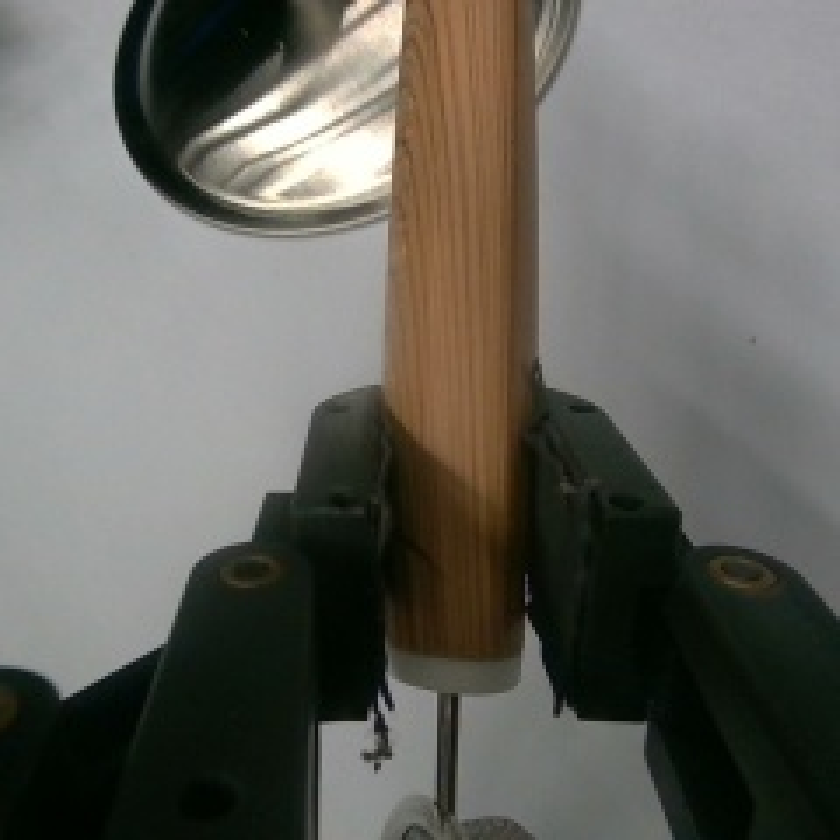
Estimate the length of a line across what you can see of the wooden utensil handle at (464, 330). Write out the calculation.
Real span ≈ 2.0 cm
Opposite edges: (386, 330), (537, 330)
Span in pixels = 537 − 386 = 151 px
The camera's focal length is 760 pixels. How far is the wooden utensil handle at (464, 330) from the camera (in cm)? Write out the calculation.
Distance from the camera = focal length × real span / span in pixels = 760 × 2.0 / 151 = 10.1 cm
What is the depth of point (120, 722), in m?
0.07
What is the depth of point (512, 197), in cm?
9.9
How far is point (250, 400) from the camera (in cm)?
20.4
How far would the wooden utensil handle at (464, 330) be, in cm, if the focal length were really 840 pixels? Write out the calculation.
Distance from the camera = focal length × real span / span in pixels = 840 × 2.0 / 151 = 11.1 cm
